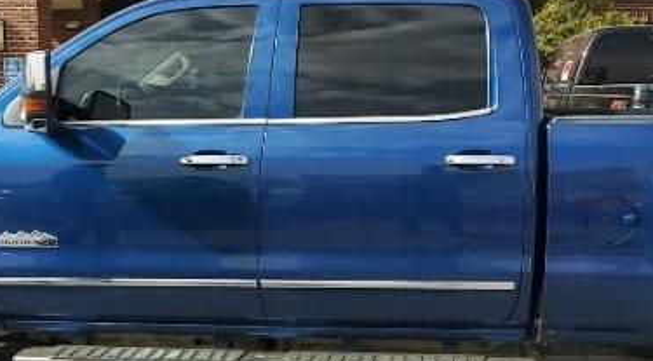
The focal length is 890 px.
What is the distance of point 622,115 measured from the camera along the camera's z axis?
361 centimetres

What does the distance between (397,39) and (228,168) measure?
911mm

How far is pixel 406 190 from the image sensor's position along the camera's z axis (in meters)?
3.56

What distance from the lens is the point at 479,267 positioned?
3.56 meters

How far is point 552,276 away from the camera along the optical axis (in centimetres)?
355

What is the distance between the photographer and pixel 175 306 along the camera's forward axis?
3827 millimetres

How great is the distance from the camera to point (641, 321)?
3.56m

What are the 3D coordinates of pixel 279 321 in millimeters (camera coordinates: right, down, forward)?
(-195, 595, 3802)

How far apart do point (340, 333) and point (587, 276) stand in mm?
1057

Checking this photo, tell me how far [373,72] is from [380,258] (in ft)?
2.61

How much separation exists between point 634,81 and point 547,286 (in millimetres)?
5181

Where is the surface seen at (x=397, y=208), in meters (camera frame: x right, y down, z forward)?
(0.29, 0.11, 3.57)

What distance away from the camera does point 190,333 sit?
3.91 metres

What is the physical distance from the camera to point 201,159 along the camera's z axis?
369 centimetres

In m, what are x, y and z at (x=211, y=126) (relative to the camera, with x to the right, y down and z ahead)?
(-0.48, -0.23, 3.75)

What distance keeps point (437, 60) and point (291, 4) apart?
70cm

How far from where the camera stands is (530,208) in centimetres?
352

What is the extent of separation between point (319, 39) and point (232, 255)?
997 millimetres
